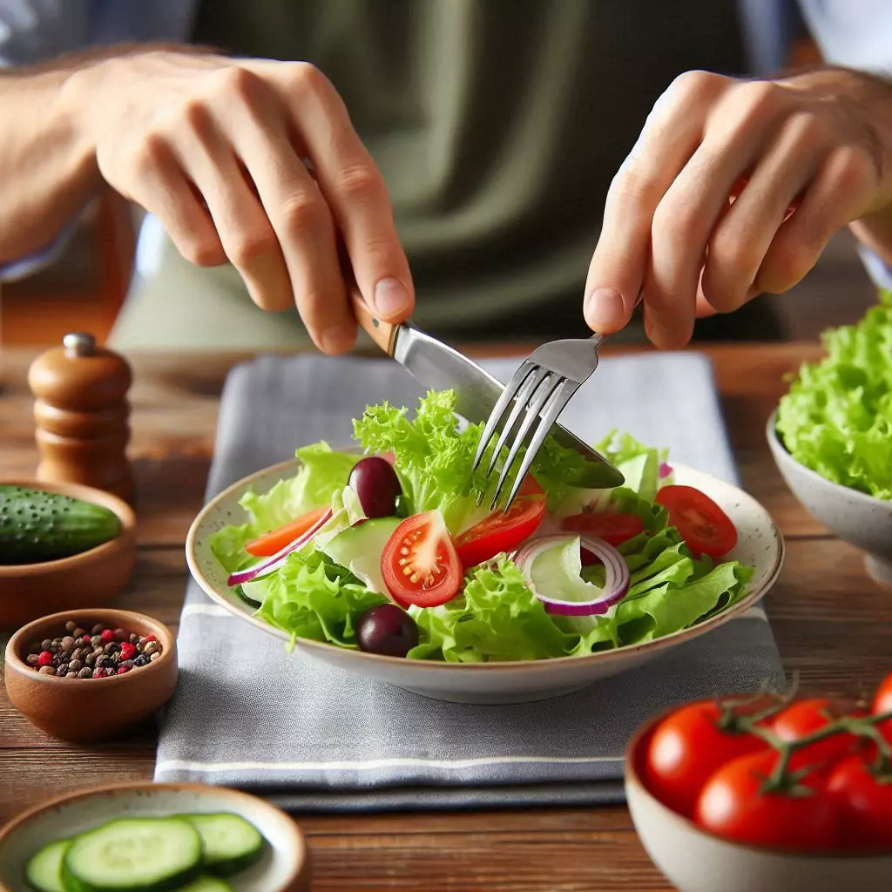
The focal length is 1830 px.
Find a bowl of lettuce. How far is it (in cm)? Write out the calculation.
Location: (481, 560)
Edges: (186, 547), (780, 569)
Span in pixels = sqrt((780 - 186)^2 + (569 - 547)^2) = 594 px
Actual span: about 25.2 cm
Depth = focal length * actual span / span in pixels = 1830 * 25.2 / 594 = 77.6 cm
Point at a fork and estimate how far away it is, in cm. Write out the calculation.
Location: (540, 404)
Edges: (489, 510), (639, 292)
Span in pixels = sqrt((639 - 489)^2 + (510 - 292)^2) = 265 px
Actual span: about 11.4 cm
Depth = focal length * actual span / span in pixels = 1830 * 11.4 / 265 = 78.7 cm
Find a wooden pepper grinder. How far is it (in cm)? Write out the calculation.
Location: (83, 415)
Edges: (70, 334), (97, 488)
Span in pixels = sqrt((97 - 70)^2 + (488 - 334)^2) = 156 px
Actual span: about 8.1 cm
Depth = focal length * actual span / span in pixels = 1830 * 8.1 / 156 = 95.0 cm
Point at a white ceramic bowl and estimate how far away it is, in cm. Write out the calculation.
Location: (503, 672)
Edges: (217, 601), (760, 597)
Span in pixels = sqrt((760 - 217)^2 + (601 - 597)^2) = 543 px
Actual span: about 21.9 cm
Depth = focal length * actual span / span in pixels = 1830 * 21.9 / 543 = 73.8 cm
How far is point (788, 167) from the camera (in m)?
0.851
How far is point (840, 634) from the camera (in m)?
0.825
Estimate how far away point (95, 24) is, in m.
1.284
